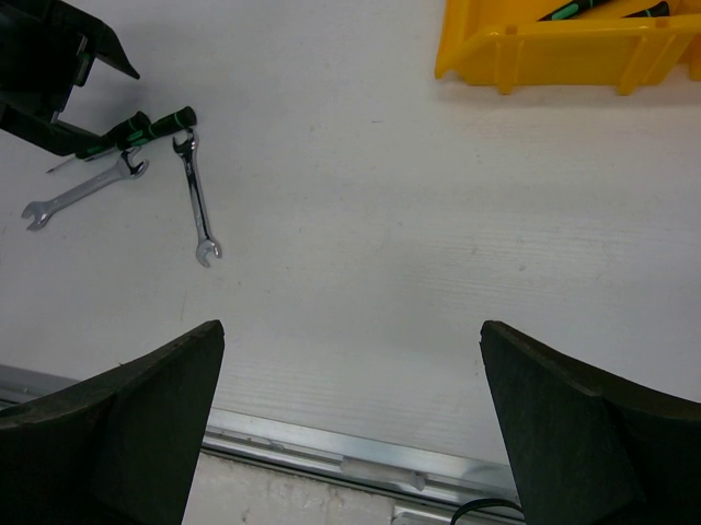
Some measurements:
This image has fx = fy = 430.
- If this photo were flipped left to right, which half would the part of the tray near (526, 56) appear in, right or left?
[A] right [B] left
- [B] left
- Which vertical edge of the frame is the closest one to the tray near (526, 56), right or left?
[A] right [B] left
- [A] right
- Which half of a non-mirrored copy of this photo contains the screwdriver near (142, 128), right or left?
[A] left [B] right
- [A] left
